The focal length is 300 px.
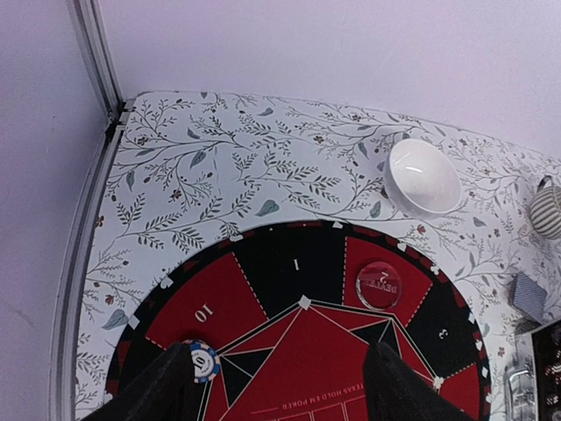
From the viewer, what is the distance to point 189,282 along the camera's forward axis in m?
0.31

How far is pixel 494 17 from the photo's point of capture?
30.1cm

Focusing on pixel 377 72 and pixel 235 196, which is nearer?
pixel 235 196

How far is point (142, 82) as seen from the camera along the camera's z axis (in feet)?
1.38

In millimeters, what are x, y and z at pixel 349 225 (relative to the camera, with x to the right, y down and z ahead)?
(91, 24, 375)

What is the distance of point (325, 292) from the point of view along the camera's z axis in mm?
331

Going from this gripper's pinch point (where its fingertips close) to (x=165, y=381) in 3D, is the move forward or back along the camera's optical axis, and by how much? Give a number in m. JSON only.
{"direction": "back", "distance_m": 0.024}

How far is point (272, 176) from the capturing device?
393 mm

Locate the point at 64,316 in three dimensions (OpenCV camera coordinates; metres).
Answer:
(-0.264, 0.135, 0.287)

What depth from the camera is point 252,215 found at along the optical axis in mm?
364

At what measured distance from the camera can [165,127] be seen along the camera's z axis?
407 mm

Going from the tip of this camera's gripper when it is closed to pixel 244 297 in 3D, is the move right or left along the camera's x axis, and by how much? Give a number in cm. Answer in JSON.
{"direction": "left", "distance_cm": 3.7}

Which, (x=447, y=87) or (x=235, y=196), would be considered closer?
(x=235, y=196)

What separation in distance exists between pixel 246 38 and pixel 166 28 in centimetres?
11.3

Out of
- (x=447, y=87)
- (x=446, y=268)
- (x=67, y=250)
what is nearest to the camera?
(x=67, y=250)

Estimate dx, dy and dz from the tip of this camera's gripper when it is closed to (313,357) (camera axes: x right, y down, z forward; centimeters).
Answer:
(3.8, 11.1, 20.1)

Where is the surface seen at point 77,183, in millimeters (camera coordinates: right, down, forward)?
(-292, -34, 368)

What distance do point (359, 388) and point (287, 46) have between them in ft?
1.47

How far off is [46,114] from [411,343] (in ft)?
1.72

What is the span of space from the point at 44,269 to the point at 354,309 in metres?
0.38

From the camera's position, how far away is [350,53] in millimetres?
394

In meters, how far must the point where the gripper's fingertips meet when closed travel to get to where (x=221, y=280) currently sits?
0.24

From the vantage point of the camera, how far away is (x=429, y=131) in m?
0.50

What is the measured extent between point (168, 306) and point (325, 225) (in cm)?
21.0

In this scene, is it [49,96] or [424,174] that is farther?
[424,174]

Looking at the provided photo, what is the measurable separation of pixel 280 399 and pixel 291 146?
0.33 meters

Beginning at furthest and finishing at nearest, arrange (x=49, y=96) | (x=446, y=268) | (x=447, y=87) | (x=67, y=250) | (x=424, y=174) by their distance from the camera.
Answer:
1. (x=447, y=87)
2. (x=424, y=174)
3. (x=446, y=268)
4. (x=67, y=250)
5. (x=49, y=96)
